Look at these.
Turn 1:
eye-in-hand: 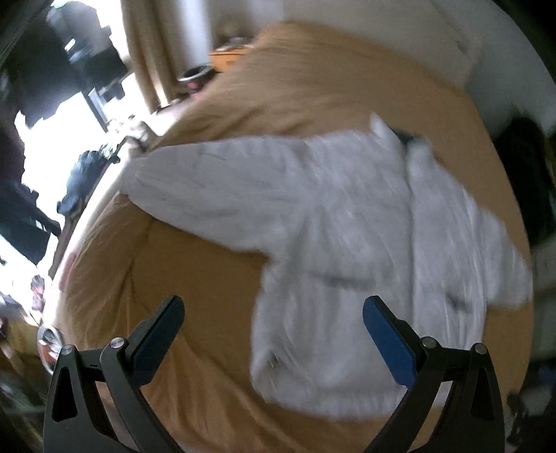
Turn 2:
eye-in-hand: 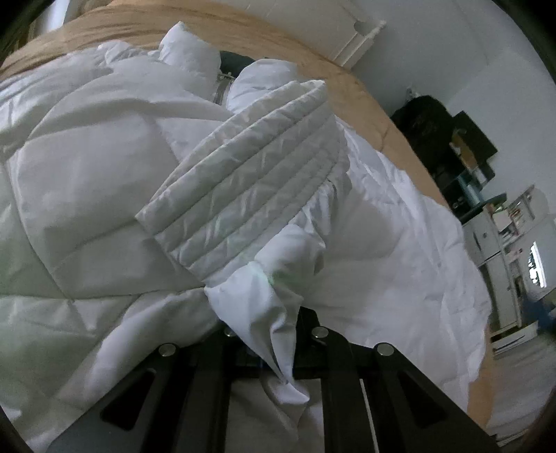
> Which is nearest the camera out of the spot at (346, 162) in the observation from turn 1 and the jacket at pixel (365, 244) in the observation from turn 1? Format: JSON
{"answer": "jacket at pixel (365, 244) in the observation from turn 1"}
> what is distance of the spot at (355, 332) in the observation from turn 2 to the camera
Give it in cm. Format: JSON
{"answer_cm": 13.7}
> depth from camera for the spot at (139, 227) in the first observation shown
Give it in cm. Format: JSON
{"answer_cm": 43.7}
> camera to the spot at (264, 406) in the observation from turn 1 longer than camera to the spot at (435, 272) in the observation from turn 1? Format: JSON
{"answer": false}
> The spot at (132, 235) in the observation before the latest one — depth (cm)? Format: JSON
{"answer_cm": 42.7}
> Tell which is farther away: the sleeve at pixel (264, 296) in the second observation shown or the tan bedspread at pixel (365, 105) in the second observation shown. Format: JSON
{"answer": "tan bedspread"}
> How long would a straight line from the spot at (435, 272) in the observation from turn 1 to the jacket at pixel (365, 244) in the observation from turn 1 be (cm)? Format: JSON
{"answer_cm": 20.2}
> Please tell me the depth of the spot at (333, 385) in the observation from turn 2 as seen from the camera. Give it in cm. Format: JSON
{"answer_cm": 5.1}
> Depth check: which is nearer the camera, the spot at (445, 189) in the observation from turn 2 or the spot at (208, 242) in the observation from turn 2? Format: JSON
{"answer": "spot at (208, 242) in the observation from turn 2"}
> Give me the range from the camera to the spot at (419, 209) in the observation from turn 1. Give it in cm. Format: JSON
{"answer_cm": 46.9}
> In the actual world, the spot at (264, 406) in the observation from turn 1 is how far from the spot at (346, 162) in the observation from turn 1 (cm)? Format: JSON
{"answer_cm": 57.6}
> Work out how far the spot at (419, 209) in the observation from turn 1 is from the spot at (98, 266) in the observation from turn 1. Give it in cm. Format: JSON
{"answer_cm": 80.1}
